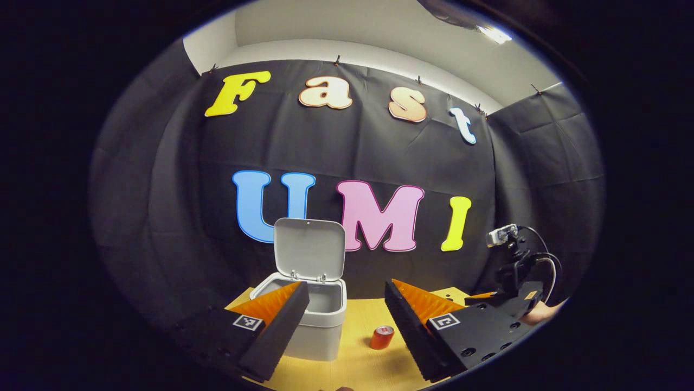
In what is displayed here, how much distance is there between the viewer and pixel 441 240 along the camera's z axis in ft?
2.291

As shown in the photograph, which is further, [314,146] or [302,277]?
[314,146]

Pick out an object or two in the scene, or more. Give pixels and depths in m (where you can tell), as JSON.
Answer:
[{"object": "red pop can", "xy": [382, 336]}, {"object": "grey bin", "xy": [320, 326], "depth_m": 0.246}]

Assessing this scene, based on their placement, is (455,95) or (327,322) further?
(455,95)

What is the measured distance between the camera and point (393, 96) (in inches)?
26.67

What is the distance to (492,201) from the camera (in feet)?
2.370

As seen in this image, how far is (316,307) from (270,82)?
1.052 meters

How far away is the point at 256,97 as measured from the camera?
0.568 m

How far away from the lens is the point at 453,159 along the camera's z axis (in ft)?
2.261

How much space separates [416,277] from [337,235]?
54.4 cm

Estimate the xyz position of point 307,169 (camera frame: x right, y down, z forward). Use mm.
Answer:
(-148, -130, 624)

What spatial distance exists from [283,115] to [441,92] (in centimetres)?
87.2

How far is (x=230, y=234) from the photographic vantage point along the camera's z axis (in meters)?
0.599

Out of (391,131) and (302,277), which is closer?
(302,277)

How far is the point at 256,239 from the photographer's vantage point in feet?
1.998

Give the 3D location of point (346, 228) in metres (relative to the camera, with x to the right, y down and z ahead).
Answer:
(-0.002, 0.123, 0.650)

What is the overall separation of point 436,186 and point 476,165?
326 mm

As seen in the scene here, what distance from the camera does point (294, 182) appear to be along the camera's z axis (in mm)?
615
